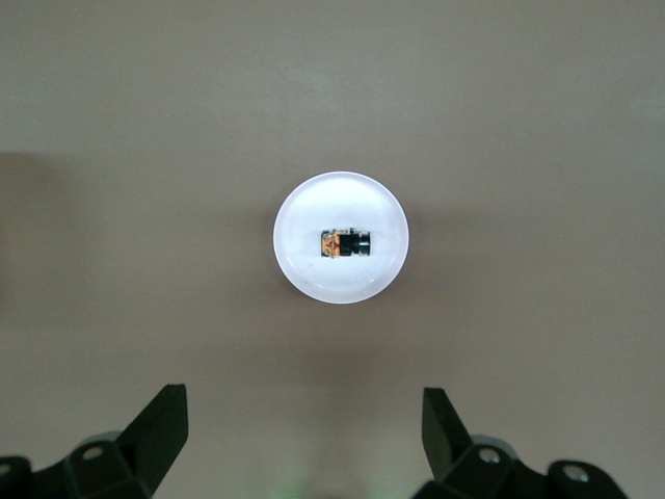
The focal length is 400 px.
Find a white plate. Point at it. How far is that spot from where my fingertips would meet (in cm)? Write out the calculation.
Where the fingertips would meet: pixel (308, 397), depth ≈ 16.4 cm
White plate: pixel (338, 200), depth ≈ 54.3 cm
Ahead = object depth − fingertip depth = 54.3 − 16.4 = 37.9 cm
Right of the fingertips ≈ 1.5 cm
Down from the fingertips ≈ -12.9 cm
Distance = √(ahead² + right² + down²) = √(37.9² + 1.5² + (-12.9)²) = 40.1 cm
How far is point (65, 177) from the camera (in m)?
0.55
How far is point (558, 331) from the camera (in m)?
0.60
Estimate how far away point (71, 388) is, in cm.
62.2
